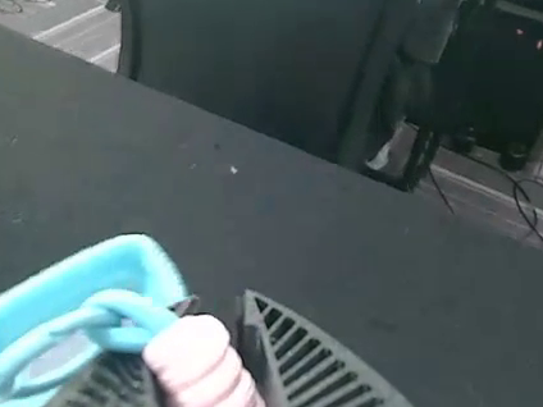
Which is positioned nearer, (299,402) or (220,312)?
(299,402)

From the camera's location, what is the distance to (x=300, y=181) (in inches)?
17.92

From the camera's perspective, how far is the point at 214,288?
0.379m

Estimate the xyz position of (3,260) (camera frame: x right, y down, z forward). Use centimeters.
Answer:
(-17.7, 3.8, 38.4)

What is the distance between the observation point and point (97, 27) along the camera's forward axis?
1.869 meters

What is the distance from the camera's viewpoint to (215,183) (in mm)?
446

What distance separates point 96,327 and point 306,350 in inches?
1.64

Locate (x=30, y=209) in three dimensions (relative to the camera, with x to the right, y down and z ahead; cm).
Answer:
(-17.3, 0.4, 41.5)

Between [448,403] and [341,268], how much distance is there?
109 millimetres

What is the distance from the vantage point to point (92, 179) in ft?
1.444

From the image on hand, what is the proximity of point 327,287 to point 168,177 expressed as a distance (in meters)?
0.152

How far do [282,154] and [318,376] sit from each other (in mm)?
380

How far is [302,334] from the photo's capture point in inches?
4.58

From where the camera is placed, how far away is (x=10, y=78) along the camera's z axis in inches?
20.38

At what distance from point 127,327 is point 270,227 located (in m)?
0.308

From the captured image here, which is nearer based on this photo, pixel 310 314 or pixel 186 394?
pixel 186 394

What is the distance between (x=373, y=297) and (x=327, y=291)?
0.100 ft

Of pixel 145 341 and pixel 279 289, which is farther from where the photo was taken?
pixel 279 289

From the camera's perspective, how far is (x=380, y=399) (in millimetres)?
94

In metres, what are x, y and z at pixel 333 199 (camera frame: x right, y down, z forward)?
(0.048, -0.003, 0.444)

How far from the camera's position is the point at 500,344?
1.203 feet
